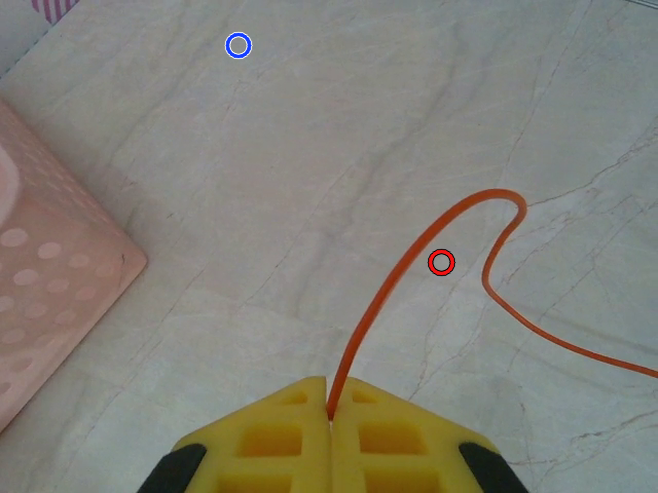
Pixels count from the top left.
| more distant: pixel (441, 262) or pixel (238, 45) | pixel (238, 45) |
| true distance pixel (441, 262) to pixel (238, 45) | 0.199 metres |
